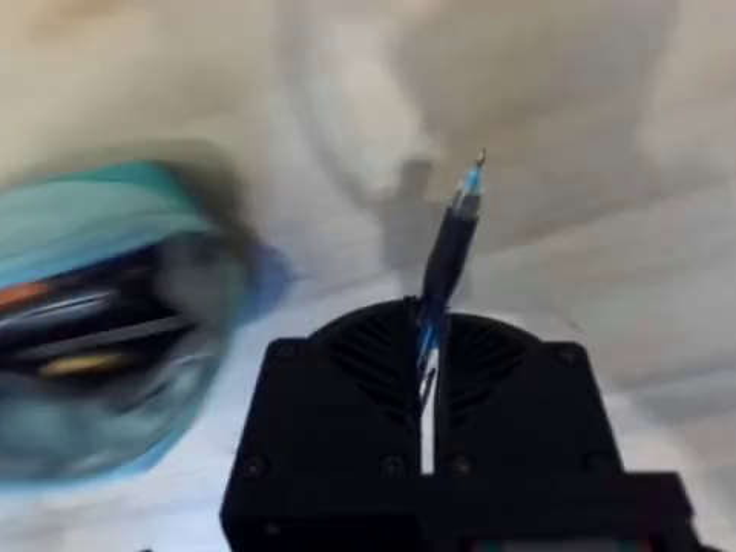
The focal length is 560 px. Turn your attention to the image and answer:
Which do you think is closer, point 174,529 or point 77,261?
point 77,261

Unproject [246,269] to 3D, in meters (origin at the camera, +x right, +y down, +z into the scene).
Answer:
(-0.055, -0.003, 0.263)

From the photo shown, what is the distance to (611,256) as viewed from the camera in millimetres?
226

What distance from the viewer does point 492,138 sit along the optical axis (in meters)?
0.21

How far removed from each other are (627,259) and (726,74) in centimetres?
7.8

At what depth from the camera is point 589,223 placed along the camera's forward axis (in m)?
0.22

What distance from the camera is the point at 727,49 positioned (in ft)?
0.59

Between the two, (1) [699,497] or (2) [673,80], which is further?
(1) [699,497]

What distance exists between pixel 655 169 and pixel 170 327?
0.679ft

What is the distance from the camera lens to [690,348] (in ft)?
0.79

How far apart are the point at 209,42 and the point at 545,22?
0.398 feet

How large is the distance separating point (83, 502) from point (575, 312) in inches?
12.83

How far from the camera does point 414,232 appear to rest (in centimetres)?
23.8

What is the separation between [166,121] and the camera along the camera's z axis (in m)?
0.23

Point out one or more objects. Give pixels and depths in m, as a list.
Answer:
- bag [63,307]: 0.246 m

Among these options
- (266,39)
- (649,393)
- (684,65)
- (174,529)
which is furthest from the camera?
(174,529)

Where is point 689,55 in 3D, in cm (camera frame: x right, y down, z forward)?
(11.1, -7.6, 18.3)

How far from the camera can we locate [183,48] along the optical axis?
21.5cm
